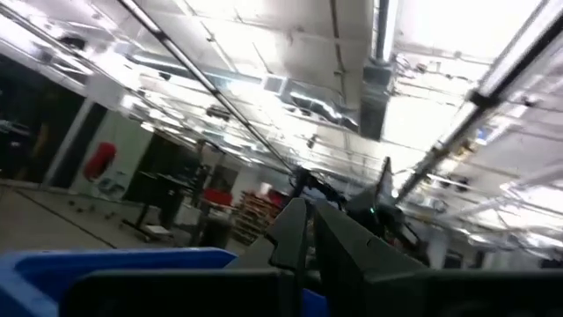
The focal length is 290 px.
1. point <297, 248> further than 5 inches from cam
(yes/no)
No
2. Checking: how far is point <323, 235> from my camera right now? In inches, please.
3.3 inches
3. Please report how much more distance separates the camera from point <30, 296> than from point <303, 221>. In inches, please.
4.9 inches
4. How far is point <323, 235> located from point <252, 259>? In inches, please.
1.2 inches
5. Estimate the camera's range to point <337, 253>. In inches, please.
2.8 inches
